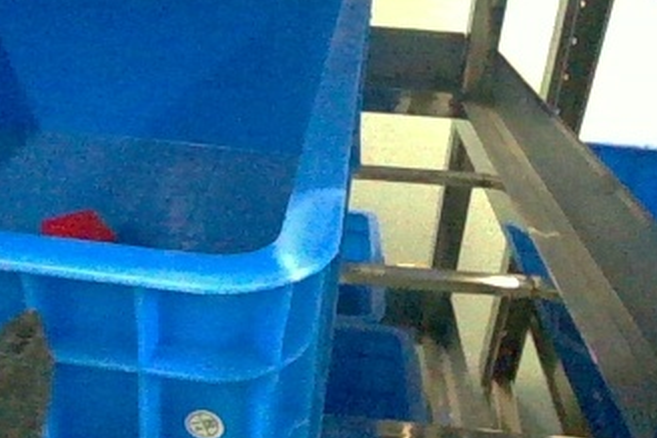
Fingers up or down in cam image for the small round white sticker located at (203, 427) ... down
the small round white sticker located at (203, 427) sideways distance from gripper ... 3.0 cm left
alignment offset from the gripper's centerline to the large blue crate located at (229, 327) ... 2.2 cm left and 6.0 cm down
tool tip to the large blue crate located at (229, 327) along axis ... 7.1 cm
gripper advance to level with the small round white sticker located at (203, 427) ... 7.0 cm
